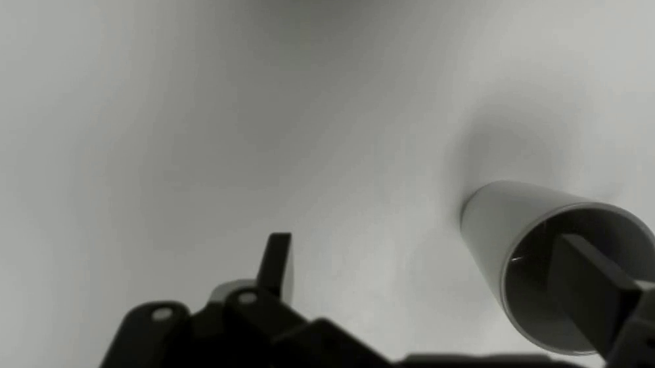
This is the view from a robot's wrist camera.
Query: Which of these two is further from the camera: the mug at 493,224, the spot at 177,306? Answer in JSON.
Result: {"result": "mug at 493,224"}
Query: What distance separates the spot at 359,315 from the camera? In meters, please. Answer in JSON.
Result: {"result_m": 0.391}
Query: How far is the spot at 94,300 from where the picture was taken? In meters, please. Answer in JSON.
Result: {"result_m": 0.400}
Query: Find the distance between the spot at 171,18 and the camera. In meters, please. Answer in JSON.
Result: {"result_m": 0.356}
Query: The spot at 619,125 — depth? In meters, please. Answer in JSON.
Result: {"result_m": 0.353}
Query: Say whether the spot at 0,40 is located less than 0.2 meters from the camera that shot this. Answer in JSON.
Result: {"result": false}
